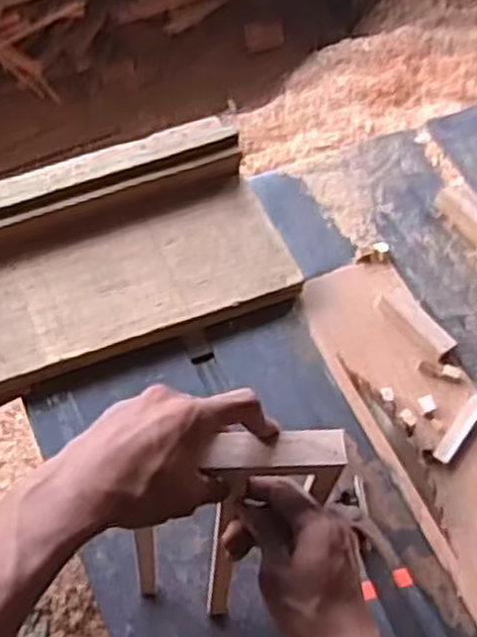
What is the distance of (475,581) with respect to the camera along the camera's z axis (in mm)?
771

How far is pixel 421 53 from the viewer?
2.301 m

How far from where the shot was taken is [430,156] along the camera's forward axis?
1099mm

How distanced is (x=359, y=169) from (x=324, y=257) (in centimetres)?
15.0

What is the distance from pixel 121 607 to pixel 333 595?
1.016ft

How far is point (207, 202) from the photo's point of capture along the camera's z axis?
972 millimetres

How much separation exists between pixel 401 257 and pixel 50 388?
17.35 inches

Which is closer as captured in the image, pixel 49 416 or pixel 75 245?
pixel 49 416

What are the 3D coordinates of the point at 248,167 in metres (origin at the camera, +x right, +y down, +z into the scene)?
(0.012, -0.350, 2.054)

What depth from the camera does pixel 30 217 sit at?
90.4 centimetres

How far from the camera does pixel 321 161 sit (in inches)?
42.51

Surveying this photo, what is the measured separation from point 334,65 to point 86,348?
1.629m

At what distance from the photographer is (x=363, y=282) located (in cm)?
95.0

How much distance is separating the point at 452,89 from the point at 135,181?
1.477m

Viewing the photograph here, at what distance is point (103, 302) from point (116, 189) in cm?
14.4

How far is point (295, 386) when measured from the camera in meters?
0.881

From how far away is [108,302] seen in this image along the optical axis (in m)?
0.878

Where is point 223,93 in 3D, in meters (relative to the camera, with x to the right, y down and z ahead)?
(-0.062, -0.620, 2.443)

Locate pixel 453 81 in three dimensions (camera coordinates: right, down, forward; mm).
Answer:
(519, -566, 2250)
